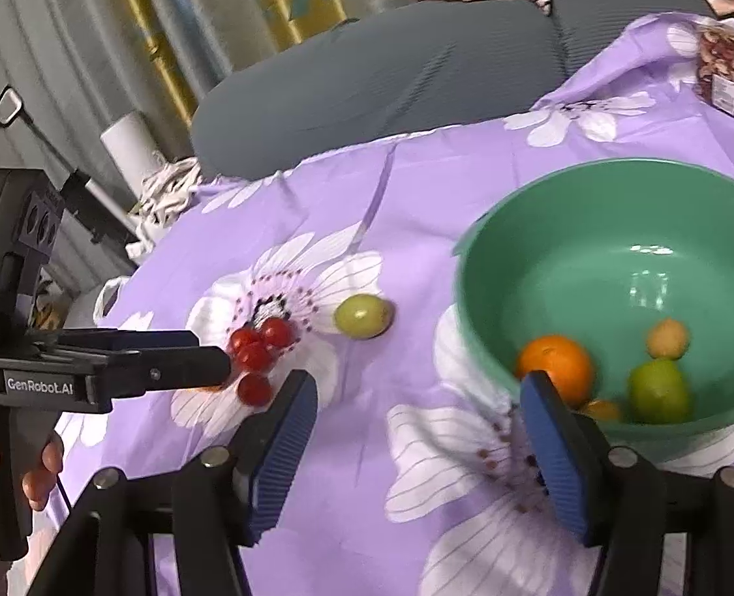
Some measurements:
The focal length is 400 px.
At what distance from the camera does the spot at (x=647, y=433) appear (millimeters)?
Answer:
111 millimeters
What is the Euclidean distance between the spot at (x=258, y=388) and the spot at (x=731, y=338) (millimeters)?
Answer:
336 millimeters
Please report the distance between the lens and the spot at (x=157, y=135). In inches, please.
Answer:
47.6 inches
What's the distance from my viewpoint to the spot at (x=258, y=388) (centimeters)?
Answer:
30.0 centimeters
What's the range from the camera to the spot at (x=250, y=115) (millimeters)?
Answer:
718 millimeters
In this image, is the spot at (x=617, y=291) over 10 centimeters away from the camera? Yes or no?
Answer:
Yes
